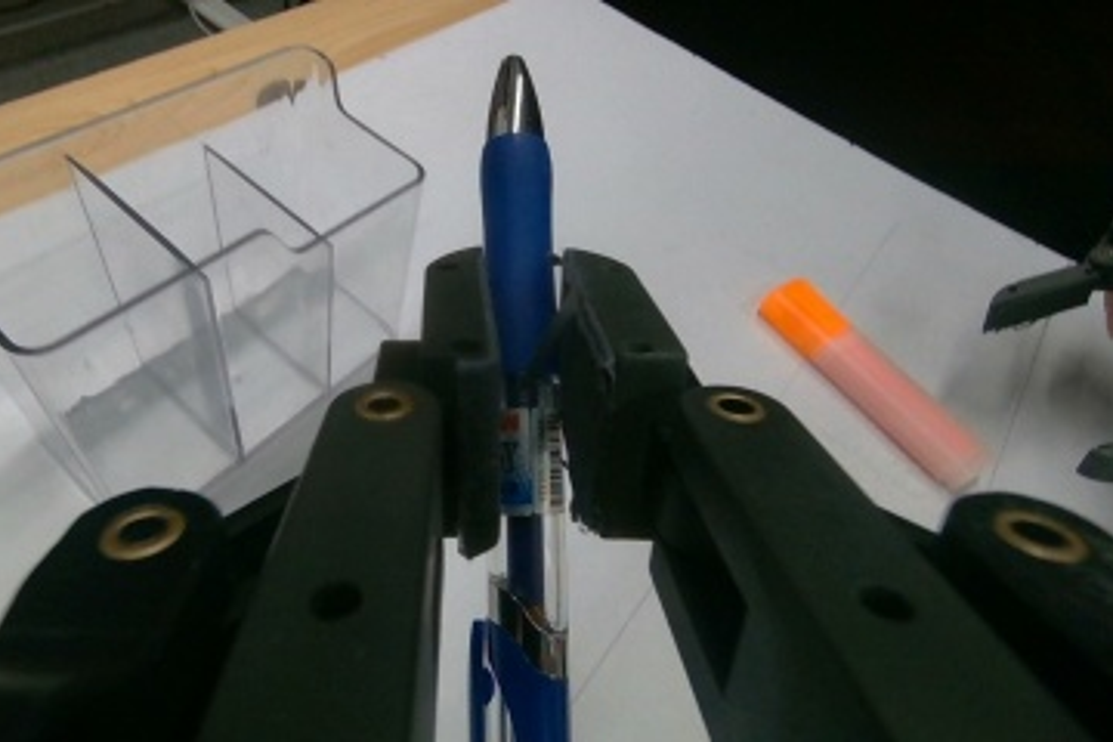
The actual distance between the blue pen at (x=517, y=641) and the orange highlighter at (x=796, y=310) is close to 28 centimetres.
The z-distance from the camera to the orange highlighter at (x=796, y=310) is 32 centimetres.
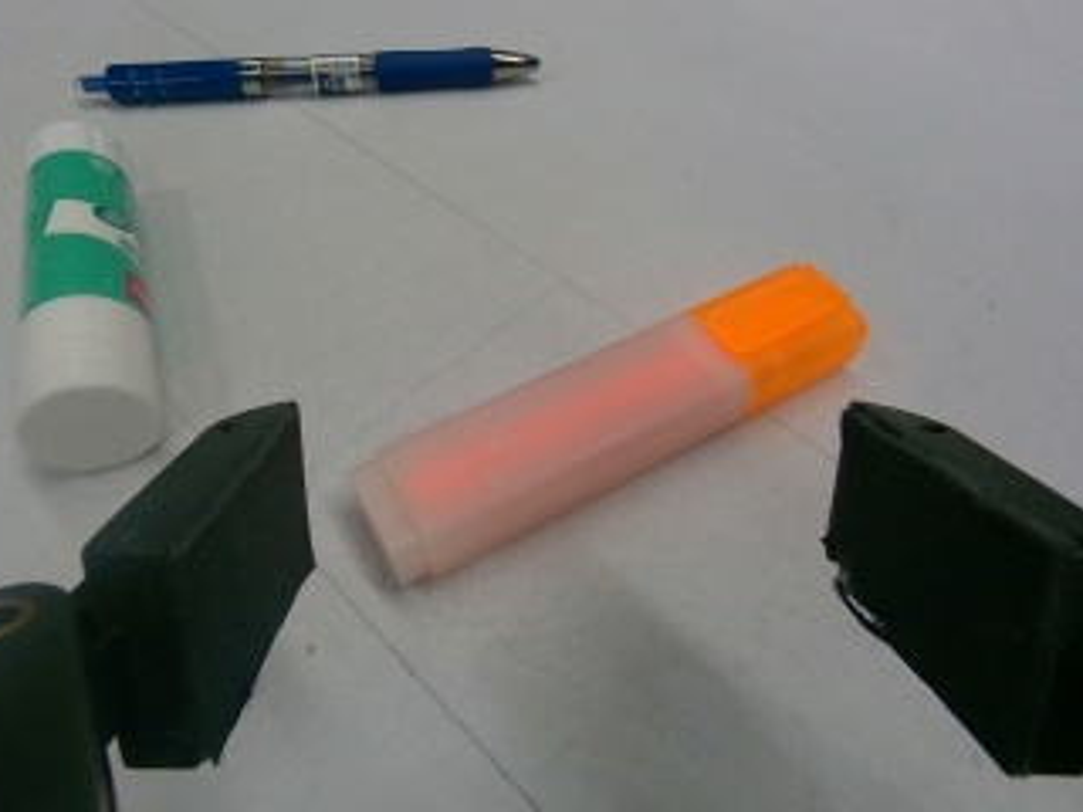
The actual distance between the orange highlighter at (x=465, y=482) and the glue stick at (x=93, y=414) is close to 7 centimetres.
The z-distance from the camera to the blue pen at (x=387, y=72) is 24 centimetres.
